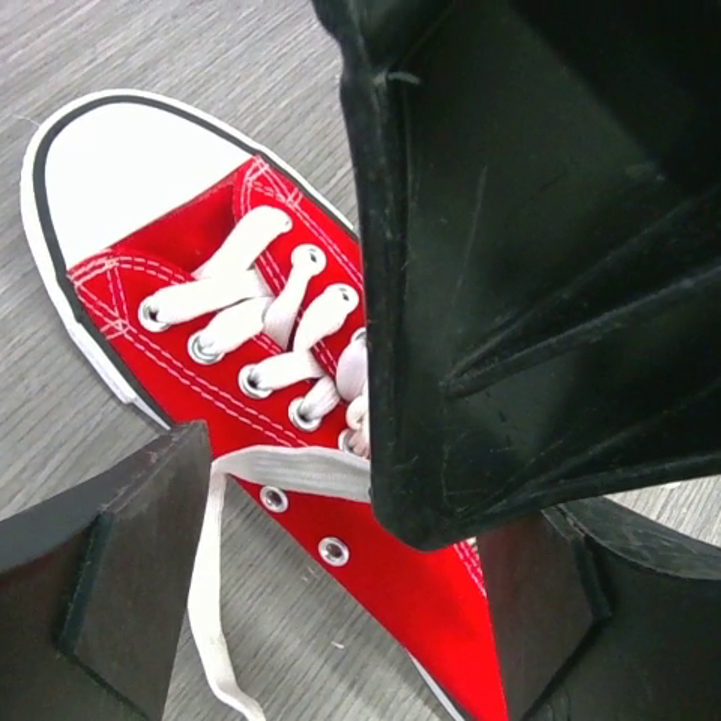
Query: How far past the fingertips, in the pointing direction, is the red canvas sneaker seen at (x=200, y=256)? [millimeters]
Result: Roughly 60 mm ahead of the tips.
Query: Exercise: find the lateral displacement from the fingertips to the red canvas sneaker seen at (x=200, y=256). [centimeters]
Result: Around 3.9 cm left.
